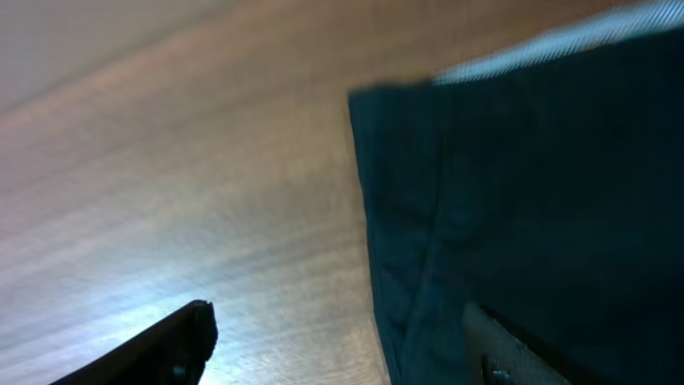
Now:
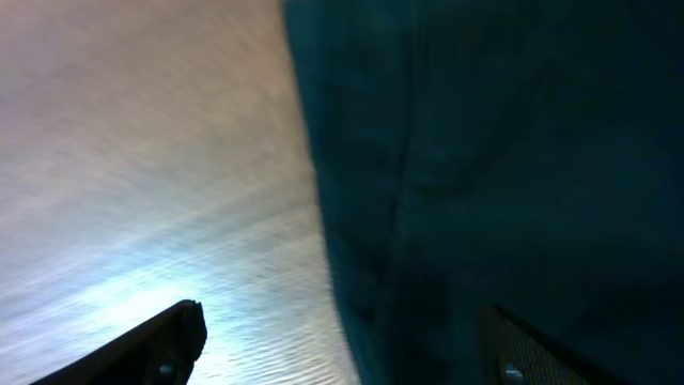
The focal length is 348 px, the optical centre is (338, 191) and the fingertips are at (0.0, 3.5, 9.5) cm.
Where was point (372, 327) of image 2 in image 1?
[405, 338]
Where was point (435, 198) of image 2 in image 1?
[456, 248]
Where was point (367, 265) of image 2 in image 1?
[403, 292]
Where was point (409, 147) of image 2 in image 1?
[438, 210]
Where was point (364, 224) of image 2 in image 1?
[402, 262]
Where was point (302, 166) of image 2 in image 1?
[357, 215]
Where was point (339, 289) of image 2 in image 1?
[378, 309]
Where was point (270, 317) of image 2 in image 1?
[324, 327]
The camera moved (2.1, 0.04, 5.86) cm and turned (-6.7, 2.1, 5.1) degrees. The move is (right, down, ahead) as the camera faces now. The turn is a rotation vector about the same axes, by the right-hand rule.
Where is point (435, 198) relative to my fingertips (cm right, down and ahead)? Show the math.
Same point in image 1: (456, 248)
Lens distortion: small
With the camera's turn undone = (456, 248) rotated by (6.7, -2.1, -5.1) degrees = (444, 197)
Disparity in x = 444 − 435 = 9 px, too small to triangulate
Depth ≈ 14.8 cm
Right of the camera = (x − centre x) × depth / focal length = (435 − 338) × 14.8 / 348 = 4.1 cm
Down from the camera = (y − centre y) × depth / focal length = (198 − 191) × 14.8 / 348 = 0.3 cm
From the fingertips = (right, down, depth) − fingertips = (4.1, 0.3, 14.8) − (0.0, 3.5, 9.5) = (4.1, -3.2, 5.3) cm
Between the fingers? no
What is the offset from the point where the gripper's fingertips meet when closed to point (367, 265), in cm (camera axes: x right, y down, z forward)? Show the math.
Same point in image 1: (403, 292)
Lens distortion: small
With the camera's turn undone = (403, 292) rotated by (6.7, -2.1, -5.1) degrees = (395, 243)
Disparity in x = 395 − 367 = 28 px
Pixels from centre = 395 − 338 = 57 px
Depth = (focal length × move right − pixels from centre × move ahead) / disparity = (348 × 2.1 − 57 × 5.86) / 28 = (730.8 − 334.02) / 28 = 396.78 / 28 = 14.2 cm
Right of the camera = (x − centre x) × depth / focal length = (367 − 338) × 14.2 / 348 = 1.2 cm
Down from the camera = (y − centre y) × depth / focal length = (265 − 191) × 14.2 / 348 = 3.0 cm
From the fingertips = (right, down, depth) − fingertips = (1.2, 3.0, 14.2) − (0.0, 3.5, 9.5) = (1.2, -0.5, 4.7) cm
Between the fingers? no
